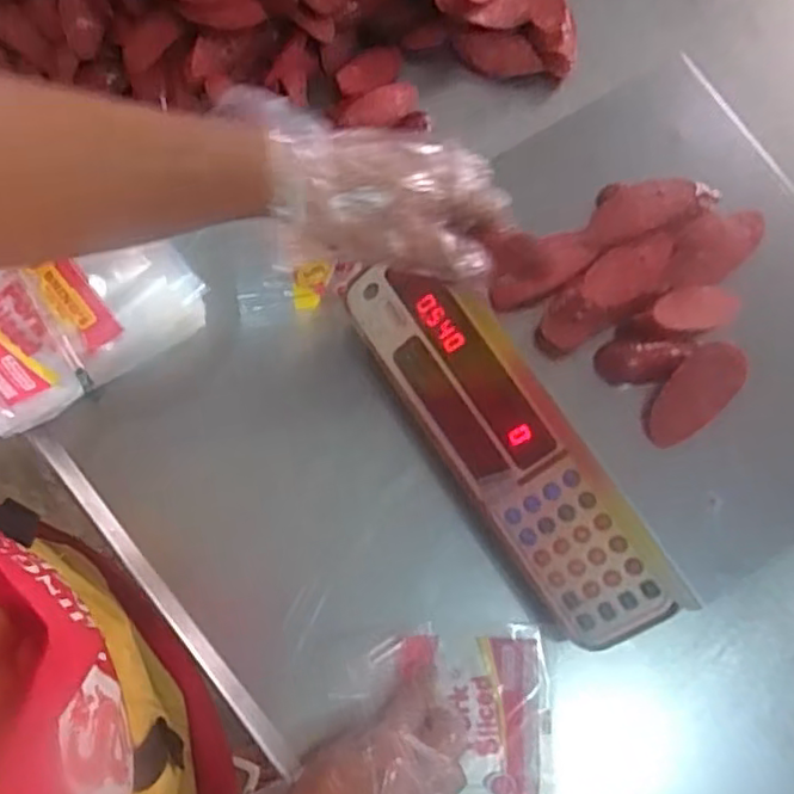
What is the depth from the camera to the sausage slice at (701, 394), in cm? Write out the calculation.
Edges: (738, 347), (651, 442)
True size across the view ≈ 8.9 cm
Size in pixels = √((738 − 651)² + (442 − 347)²) = 129 px
Focal length ≈ 770 px
Depth = focal length × true size / size in pixels = 770 × 8.9 / 129 = 53.1 cm
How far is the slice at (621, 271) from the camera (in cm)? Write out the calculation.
Edges: (580, 292), (674, 248)
True size across the view ≈ 7.3 cm
Size in pixels = √((674 − 580)² + (292 − 248)²) = 104 px
Depth = focal length × true size / size in pixels = 770 × 7.3 / 104 = 54.0 cm
